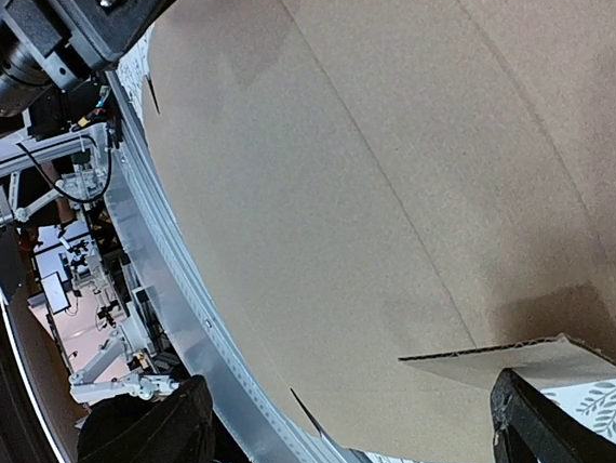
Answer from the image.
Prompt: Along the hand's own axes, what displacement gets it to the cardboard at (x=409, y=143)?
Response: 2.0 cm right, then 5.5 cm up, then 5.6 cm forward.

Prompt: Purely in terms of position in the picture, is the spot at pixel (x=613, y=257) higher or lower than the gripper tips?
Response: Higher.

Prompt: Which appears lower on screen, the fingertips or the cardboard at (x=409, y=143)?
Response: The fingertips.

